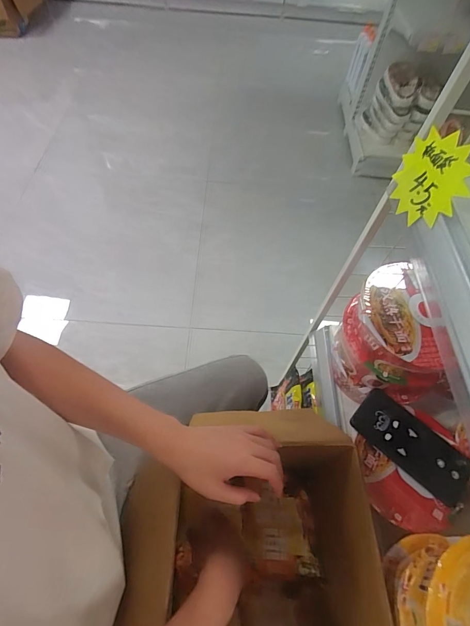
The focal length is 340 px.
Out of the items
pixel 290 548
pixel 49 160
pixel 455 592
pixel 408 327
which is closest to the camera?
pixel 455 592

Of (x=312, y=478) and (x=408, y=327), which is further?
(x=312, y=478)

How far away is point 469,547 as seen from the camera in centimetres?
32.0

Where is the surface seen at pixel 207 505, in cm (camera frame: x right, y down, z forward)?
(-4.1, 28.7, 50.7)

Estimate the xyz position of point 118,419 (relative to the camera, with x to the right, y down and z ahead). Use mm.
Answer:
(-130, 118, 377)

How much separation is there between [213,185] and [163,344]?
926 millimetres

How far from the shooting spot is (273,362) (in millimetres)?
1176

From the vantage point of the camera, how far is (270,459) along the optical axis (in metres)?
0.386

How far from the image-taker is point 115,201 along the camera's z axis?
5.490ft

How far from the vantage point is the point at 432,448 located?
19.32 inches

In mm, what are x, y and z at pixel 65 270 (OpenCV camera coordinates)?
(-699, -175, 1408)

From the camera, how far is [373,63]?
1614 mm

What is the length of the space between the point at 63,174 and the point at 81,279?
0.762 metres

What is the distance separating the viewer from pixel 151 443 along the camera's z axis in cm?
37.9

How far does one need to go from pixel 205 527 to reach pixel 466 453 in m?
0.392

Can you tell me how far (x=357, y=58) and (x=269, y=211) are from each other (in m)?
1.047

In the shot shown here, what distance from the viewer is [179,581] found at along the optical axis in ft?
1.558

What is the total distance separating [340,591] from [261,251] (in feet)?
4.019

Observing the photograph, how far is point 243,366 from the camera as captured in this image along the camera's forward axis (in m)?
0.604

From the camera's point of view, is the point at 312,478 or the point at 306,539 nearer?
the point at 306,539

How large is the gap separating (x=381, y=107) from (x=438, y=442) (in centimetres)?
160.1

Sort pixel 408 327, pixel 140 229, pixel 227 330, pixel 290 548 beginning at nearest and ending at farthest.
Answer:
pixel 408 327 → pixel 290 548 → pixel 227 330 → pixel 140 229

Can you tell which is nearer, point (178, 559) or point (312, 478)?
point (178, 559)
